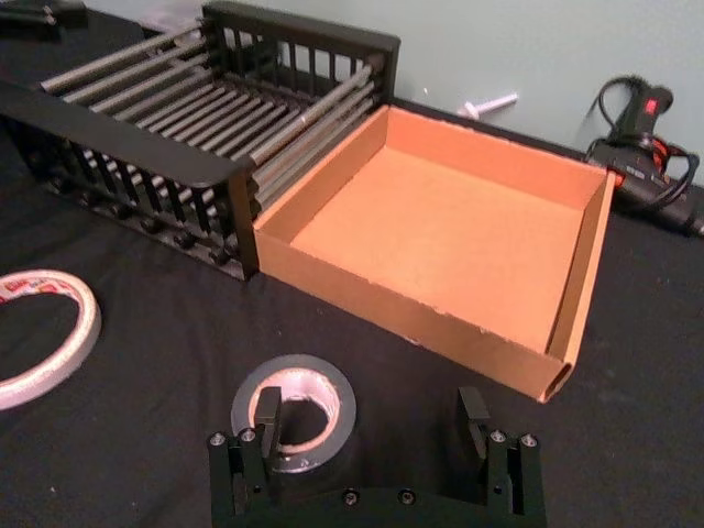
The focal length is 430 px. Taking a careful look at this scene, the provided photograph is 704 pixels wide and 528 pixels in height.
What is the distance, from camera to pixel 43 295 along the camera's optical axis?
10.92 inches

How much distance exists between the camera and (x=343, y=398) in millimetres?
215

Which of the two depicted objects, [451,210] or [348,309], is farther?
[451,210]

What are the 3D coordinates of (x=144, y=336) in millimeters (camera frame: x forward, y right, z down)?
(259, -126, 39)

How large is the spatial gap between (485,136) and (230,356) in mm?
271

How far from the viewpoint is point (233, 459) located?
0.152 metres

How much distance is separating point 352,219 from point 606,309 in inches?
7.48

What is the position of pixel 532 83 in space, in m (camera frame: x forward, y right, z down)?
(0.426, 0.177, -0.186)

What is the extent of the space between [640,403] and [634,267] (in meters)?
0.116

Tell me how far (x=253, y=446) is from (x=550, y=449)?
156 mm

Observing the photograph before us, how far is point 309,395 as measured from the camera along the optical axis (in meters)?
0.233

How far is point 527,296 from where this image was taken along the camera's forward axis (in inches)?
11.51

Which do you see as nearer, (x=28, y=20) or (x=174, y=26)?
(x=28, y=20)

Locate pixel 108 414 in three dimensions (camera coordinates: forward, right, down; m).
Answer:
(0.225, -0.129, 0.075)

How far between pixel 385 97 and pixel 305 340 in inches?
9.84

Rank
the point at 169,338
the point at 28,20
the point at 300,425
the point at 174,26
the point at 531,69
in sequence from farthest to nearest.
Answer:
1. the point at 174,26
2. the point at 531,69
3. the point at 28,20
4. the point at 169,338
5. the point at 300,425

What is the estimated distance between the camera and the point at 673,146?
1.156 ft

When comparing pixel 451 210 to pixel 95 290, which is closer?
pixel 95 290

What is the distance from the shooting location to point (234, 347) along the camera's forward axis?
0.257m

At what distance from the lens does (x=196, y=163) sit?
0.768 ft

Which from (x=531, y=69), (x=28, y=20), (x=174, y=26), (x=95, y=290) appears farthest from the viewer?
(x=174, y=26)

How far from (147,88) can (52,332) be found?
253 millimetres

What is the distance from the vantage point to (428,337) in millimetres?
253
